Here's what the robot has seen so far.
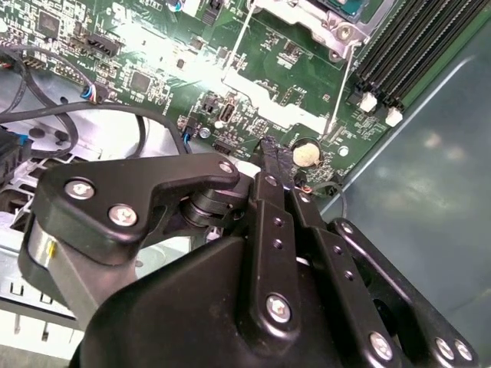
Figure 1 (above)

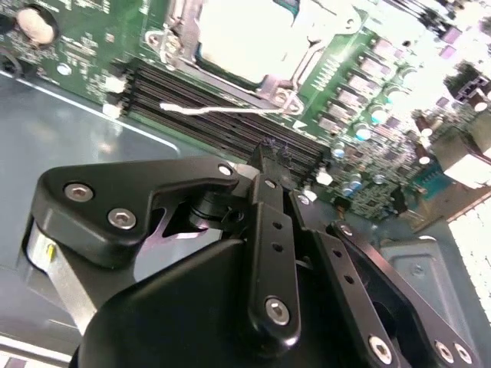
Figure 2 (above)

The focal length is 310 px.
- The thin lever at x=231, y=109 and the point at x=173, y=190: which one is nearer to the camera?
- The point at x=173, y=190 is in front.
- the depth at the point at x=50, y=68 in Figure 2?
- It's roughly 0.201 m from the lens.
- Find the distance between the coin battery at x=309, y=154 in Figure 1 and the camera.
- About 0.218 m from the camera.
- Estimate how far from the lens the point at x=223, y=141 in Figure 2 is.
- Depth: 0.218 m.
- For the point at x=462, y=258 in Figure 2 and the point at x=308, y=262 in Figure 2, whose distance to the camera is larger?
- That would be the point at x=462, y=258 in Figure 2.
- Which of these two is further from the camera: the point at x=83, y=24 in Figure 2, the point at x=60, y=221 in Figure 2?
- The more distant is the point at x=83, y=24 in Figure 2.
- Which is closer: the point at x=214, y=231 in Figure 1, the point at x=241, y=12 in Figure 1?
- Closer: the point at x=214, y=231 in Figure 1
